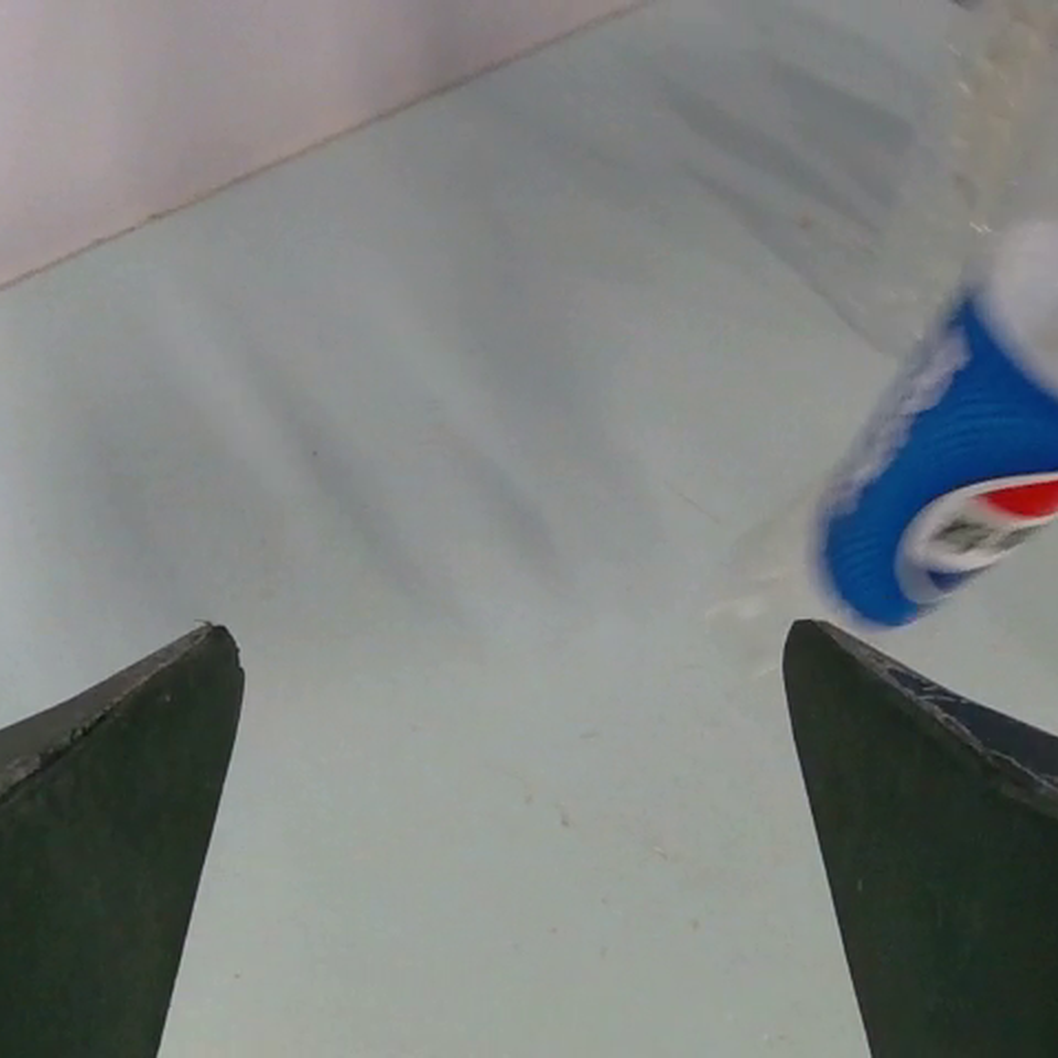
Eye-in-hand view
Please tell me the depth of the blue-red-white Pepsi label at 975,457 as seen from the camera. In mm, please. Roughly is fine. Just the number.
200
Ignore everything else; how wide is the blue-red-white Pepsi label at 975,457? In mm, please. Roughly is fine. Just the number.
43
